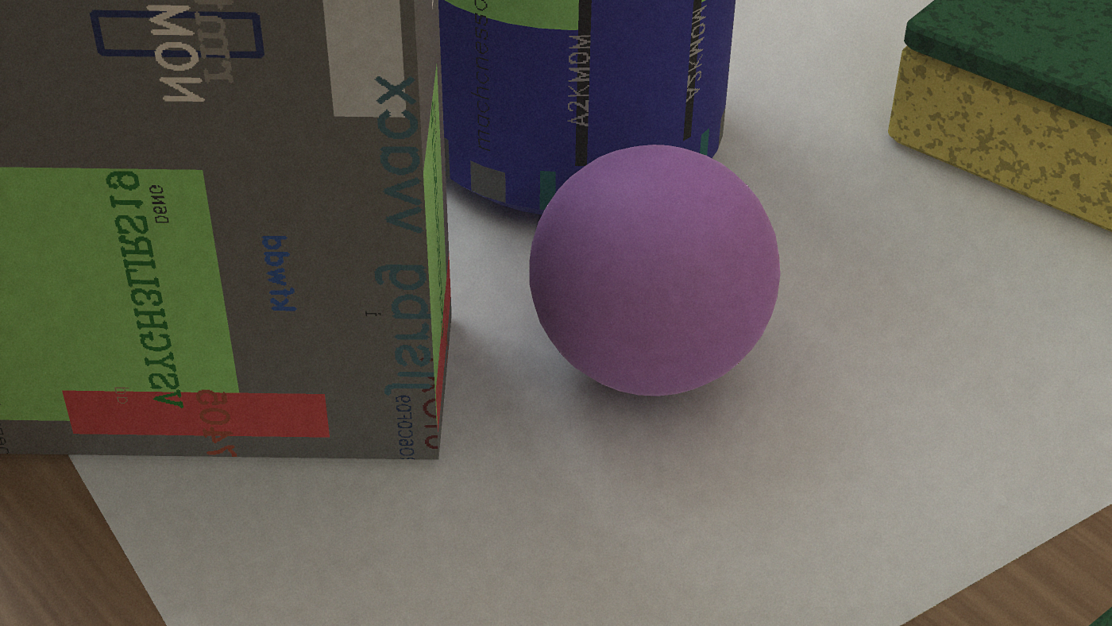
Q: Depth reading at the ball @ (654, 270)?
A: 10.5 inches
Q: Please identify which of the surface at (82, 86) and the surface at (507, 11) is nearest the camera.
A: The surface at (82, 86)
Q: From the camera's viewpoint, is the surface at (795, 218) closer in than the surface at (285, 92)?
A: No
